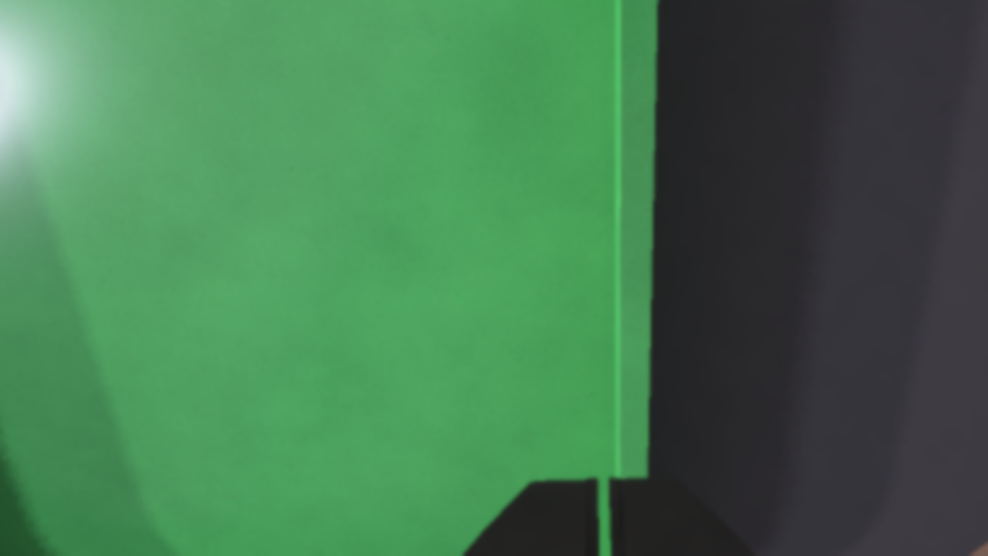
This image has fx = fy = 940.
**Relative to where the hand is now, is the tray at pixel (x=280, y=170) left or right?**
left

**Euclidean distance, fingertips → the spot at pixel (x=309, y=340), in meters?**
0.144 m

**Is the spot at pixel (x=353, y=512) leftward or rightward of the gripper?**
left

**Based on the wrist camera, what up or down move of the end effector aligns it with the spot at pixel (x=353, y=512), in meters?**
0.120 m down

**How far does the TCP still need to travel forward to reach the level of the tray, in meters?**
0.109 m

